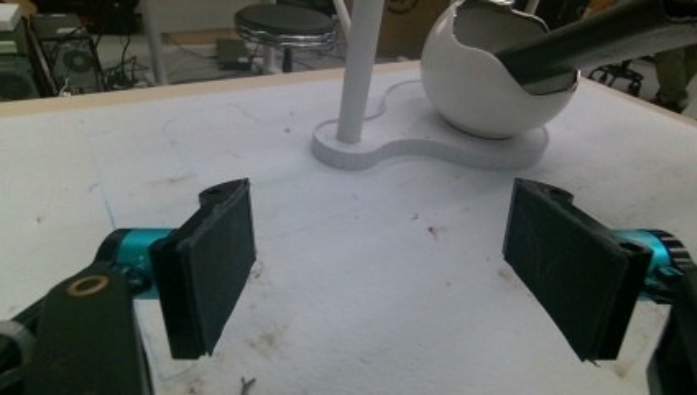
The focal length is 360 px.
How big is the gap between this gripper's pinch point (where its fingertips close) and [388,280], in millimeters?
97

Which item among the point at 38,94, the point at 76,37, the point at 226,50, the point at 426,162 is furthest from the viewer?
the point at 226,50

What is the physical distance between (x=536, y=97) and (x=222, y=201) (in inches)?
10.62

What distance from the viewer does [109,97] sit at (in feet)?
1.05

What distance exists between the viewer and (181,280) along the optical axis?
0.222 ft

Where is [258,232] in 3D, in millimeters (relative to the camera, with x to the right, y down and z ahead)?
(-54, 21, 216)

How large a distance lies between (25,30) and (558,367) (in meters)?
1.69

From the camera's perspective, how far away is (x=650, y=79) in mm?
3001

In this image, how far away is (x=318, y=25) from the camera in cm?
106.7

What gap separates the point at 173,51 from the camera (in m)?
2.08

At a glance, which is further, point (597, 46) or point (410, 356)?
point (597, 46)

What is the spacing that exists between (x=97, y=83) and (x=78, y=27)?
0.20 metres

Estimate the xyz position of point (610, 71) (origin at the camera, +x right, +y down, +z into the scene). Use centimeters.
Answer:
(219.9, -105.7, 297.0)

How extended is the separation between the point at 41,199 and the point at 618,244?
0.28 metres

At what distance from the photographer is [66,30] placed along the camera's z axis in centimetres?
126.0

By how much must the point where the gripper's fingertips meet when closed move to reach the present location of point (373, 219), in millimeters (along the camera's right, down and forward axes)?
(7, 7, 127)

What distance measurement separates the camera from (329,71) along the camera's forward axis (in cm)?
44.4

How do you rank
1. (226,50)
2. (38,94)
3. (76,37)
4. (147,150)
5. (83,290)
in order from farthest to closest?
(226,50)
(76,37)
(38,94)
(147,150)
(83,290)

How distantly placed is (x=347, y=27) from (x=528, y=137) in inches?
8.14

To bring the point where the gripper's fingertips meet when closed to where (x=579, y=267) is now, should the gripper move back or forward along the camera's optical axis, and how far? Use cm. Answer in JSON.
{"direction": "back", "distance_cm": 3.7}

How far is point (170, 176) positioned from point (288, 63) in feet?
3.29

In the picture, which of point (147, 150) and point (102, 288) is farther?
point (147, 150)

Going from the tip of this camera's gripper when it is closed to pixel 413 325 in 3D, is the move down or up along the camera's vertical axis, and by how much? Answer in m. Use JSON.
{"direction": "down", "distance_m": 0.057}

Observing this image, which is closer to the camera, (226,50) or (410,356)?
(410,356)

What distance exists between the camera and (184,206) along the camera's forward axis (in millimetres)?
225

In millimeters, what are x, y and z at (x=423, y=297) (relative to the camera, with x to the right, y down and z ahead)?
(41, 55, 196)

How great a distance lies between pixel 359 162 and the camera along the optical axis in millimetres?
281
